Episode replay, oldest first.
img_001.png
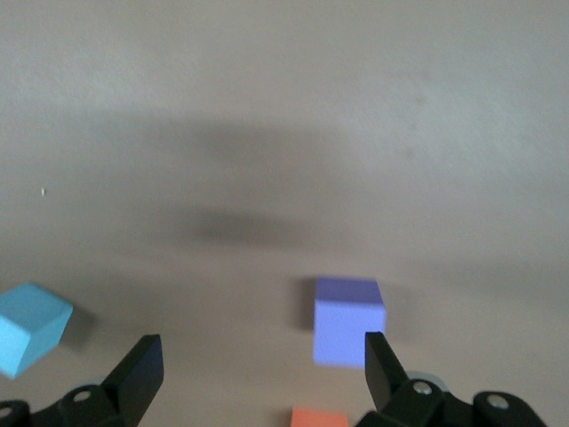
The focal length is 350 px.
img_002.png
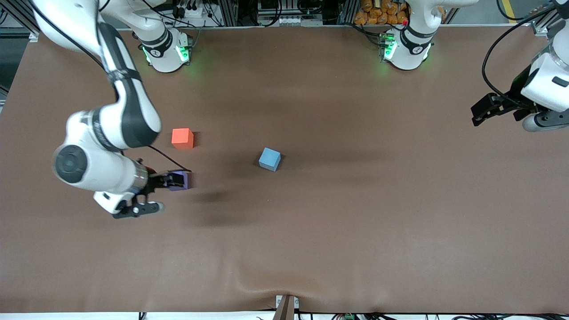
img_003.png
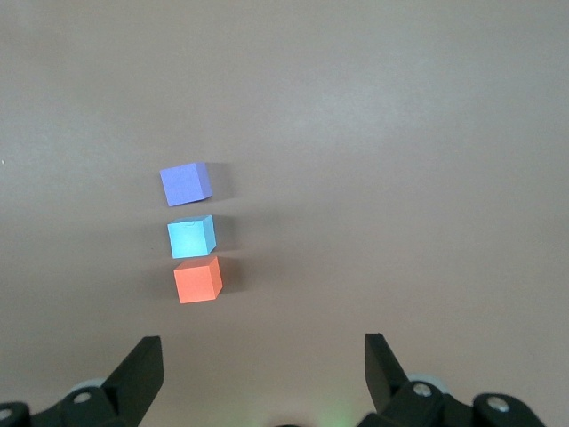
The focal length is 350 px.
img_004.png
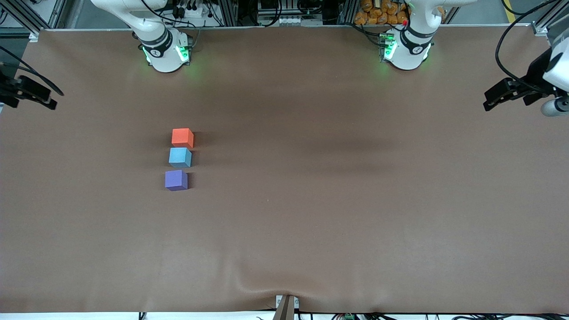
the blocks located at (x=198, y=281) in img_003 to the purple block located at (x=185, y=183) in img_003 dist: 16.9 cm
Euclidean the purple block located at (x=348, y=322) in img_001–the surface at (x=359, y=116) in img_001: 18.6 cm
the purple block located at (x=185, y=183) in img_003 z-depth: 55.2 cm
